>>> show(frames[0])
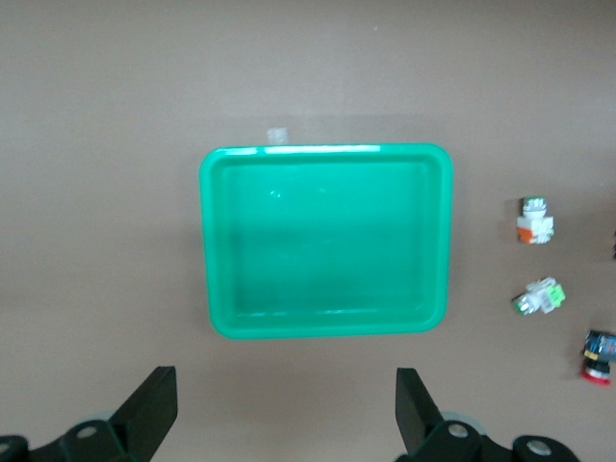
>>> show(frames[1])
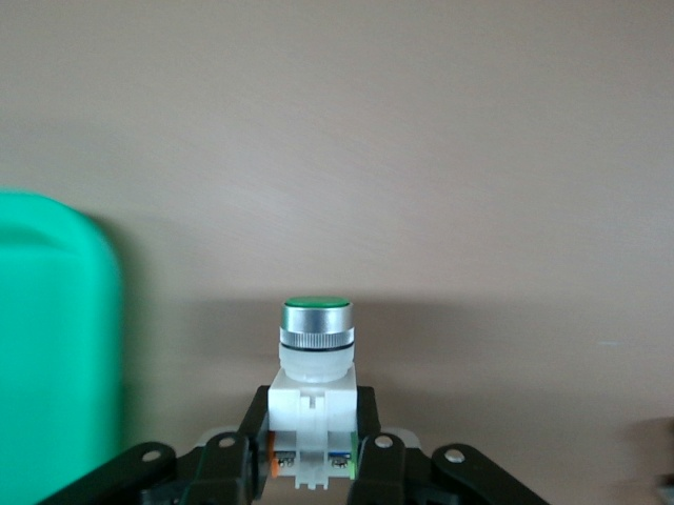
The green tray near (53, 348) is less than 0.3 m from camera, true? Yes
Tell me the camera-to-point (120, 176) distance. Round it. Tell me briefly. I'd say 0.20 m.
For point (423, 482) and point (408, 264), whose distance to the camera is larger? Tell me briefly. Point (408, 264), by depth.
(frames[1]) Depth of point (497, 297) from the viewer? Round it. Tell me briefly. It's 0.20 m away.
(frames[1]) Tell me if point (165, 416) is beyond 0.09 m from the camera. Yes
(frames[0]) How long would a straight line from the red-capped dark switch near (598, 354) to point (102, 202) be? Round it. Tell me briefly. It comes to 0.76 m.
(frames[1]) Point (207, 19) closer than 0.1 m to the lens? No
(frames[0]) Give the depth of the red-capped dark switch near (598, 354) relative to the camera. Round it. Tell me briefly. Around 0.56 m.
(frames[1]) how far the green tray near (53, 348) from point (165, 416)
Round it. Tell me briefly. Estimated: 0.06 m.
